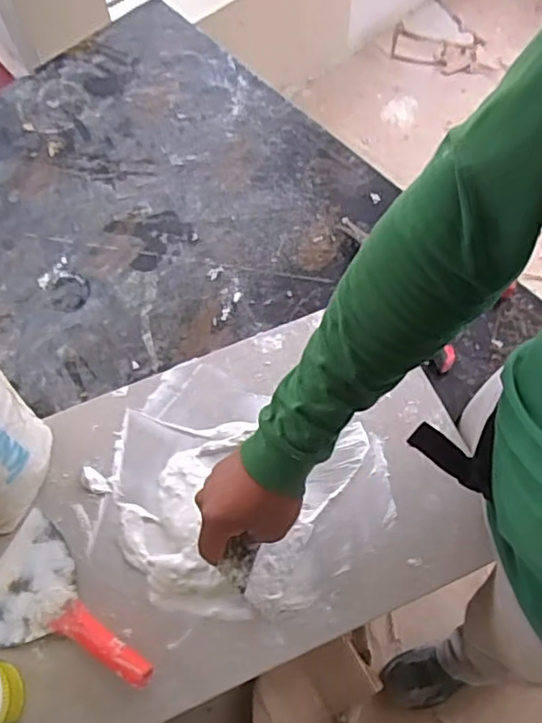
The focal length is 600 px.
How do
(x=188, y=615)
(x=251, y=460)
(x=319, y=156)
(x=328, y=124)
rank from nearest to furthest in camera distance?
1. (x=251, y=460)
2. (x=188, y=615)
3. (x=319, y=156)
4. (x=328, y=124)

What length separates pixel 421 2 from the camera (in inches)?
86.04

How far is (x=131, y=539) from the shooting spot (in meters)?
0.618

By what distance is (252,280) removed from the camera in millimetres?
785

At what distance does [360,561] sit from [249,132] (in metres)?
0.609

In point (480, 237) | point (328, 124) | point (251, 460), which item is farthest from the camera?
point (328, 124)

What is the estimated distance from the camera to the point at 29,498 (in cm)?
62.8

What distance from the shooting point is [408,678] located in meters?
1.196

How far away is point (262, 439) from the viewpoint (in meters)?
0.492

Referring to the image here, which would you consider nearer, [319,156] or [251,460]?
[251,460]

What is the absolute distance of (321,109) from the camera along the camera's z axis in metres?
2.045

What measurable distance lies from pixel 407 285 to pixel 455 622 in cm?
108.0

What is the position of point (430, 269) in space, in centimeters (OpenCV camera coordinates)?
(10.9, -6.0, 41.7)

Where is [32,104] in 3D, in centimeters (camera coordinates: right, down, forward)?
(-33.0, -34.9, 94.5)

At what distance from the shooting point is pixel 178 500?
63.2cm

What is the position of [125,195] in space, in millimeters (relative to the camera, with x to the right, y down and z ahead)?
(-188, -209, 857)

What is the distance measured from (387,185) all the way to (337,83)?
4.630 ft

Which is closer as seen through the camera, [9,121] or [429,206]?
[429,206]

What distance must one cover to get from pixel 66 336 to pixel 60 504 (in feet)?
0.693

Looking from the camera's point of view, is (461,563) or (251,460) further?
(461,563)

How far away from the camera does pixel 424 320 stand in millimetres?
434

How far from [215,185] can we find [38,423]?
0.390m

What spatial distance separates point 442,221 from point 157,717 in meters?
0.499
